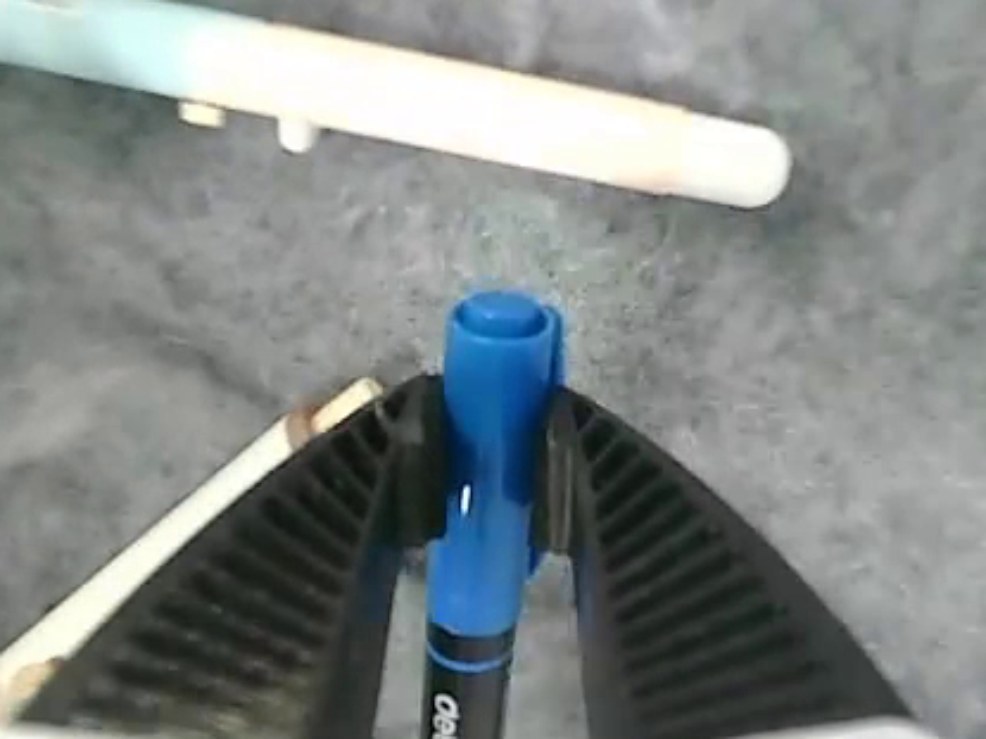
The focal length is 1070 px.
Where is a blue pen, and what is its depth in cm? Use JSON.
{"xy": [504, 343], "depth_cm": 11.9}
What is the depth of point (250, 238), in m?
0.161
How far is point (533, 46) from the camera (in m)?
0.152
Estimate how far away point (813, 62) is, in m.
0.153
